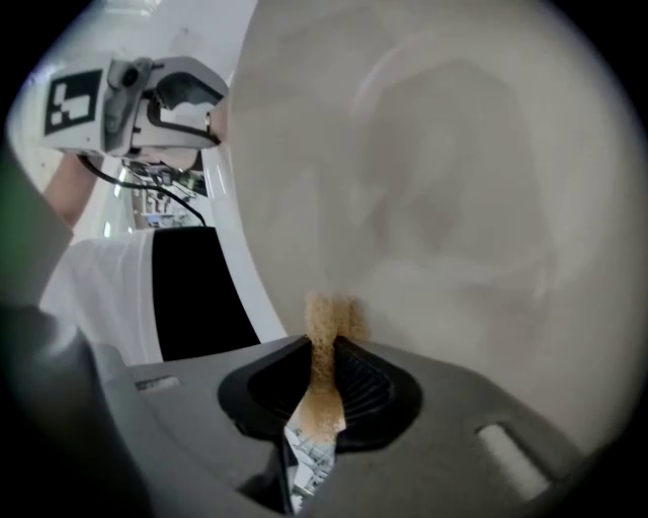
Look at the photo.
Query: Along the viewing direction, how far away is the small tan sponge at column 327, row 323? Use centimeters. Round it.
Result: Maybe 10 centimeters.
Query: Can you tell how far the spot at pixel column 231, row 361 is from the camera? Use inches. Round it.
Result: I'd say 2 inches.
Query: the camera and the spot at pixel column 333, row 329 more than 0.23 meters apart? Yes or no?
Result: No.
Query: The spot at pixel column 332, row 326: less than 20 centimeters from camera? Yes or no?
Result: Yes.
